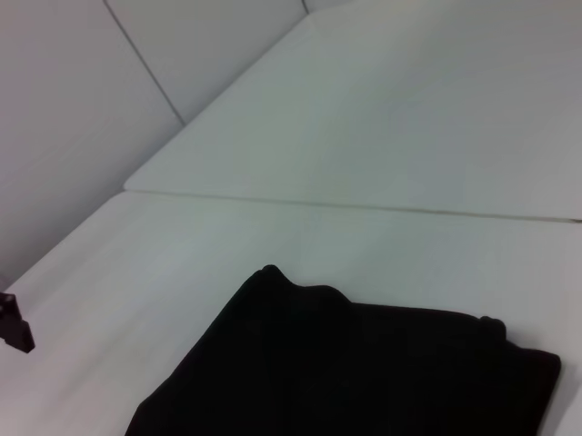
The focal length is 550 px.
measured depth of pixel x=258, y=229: 60.6 centimetres
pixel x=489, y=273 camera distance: 41.0 centimetres
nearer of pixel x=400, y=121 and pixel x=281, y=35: pixel x=400, y=121
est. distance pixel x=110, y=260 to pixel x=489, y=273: 48.5 centimetres
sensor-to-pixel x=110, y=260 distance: 71.0 centimetres
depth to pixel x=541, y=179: 46.4 centimetres
